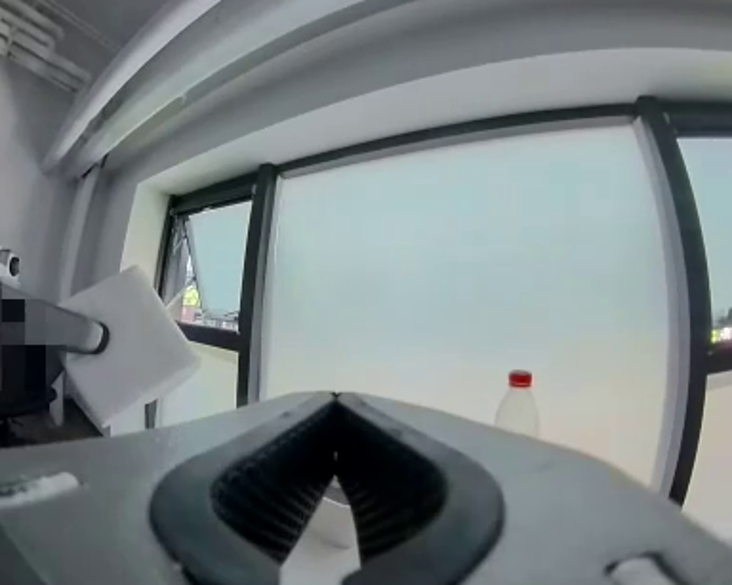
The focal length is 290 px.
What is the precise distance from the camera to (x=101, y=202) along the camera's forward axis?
1.652 metres

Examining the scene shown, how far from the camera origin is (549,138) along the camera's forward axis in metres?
0.892

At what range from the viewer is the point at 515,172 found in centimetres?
94.3

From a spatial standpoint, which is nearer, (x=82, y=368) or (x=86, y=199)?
(x=82, y=368)

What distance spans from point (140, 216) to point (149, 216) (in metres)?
0.069

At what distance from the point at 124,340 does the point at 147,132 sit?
1.842 m

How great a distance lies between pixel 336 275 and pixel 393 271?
0.248m

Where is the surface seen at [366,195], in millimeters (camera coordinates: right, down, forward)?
(8, -409, 1169)

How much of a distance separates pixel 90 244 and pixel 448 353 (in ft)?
8.238

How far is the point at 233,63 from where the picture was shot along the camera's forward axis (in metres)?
0.868

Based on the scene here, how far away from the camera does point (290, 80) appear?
0.940m

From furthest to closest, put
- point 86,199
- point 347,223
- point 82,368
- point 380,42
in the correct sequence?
point 86,199 > point 347,223 > point 380,42 > point 82,368

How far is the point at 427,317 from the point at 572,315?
49.1 cm

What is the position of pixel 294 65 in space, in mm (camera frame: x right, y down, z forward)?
(-273, -894, 902)

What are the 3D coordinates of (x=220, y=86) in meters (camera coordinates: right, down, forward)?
(-0.647, -0.905, 0.981)

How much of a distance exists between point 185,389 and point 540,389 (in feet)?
5.768

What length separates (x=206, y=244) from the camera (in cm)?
156.5

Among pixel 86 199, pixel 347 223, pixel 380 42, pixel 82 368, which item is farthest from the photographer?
pixel 86 199

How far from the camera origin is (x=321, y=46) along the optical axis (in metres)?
0.817

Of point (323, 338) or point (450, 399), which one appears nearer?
point (450, 399)

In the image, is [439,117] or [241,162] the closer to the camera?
[439,117]

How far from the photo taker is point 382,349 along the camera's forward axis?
3.627 ft

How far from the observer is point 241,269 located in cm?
142.4
